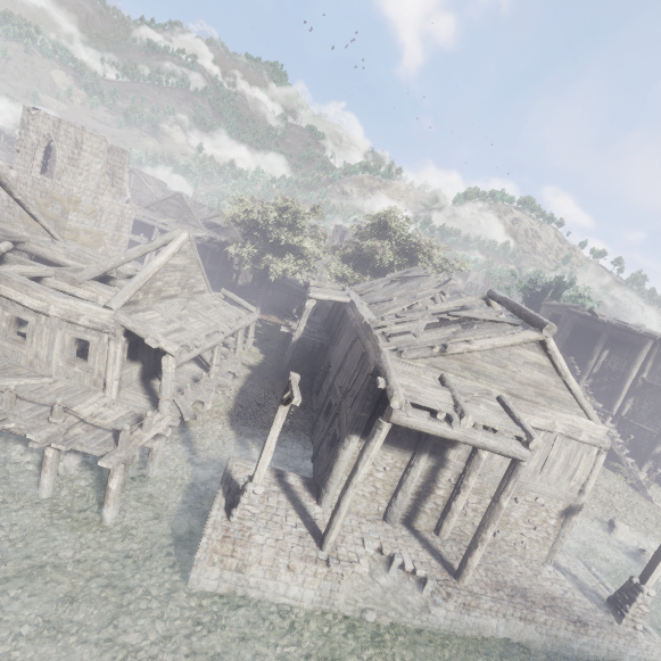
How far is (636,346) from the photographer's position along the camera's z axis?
83.7 feet

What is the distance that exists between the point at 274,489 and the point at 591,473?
11881 mm

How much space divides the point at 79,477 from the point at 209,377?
21.5 feet

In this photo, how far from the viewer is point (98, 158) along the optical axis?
26954 mm

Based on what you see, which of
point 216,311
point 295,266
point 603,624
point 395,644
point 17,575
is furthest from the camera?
point 295,266

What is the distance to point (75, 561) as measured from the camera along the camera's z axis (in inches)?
374

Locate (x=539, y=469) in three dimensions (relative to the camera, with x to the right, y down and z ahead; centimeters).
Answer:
(782, 521, 1357)

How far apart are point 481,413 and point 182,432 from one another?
40.1 ft

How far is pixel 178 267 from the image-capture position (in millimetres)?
16114

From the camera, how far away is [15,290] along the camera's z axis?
12.6 meters

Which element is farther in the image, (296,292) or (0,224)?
(296,292)

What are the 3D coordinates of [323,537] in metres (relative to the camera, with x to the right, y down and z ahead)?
(-0.21, 6.26, 10.76)

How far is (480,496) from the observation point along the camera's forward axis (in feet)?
44.6

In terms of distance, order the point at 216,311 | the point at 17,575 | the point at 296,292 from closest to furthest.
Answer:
the point at 17,575, the point at 216,311, the point at 296,292

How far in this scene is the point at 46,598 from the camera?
8449 mm

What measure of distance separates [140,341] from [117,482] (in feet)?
18.3

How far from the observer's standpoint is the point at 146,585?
9.49m

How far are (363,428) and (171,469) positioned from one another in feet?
25.1

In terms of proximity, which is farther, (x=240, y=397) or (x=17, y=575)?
(x=240, y=397)

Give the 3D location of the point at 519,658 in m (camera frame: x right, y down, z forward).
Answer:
(5.78, 10.04, 10.90)

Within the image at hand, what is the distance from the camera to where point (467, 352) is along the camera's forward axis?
1216 cm

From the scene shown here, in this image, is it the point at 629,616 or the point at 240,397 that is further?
the point at 240,397

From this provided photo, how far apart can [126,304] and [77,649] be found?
9.97m
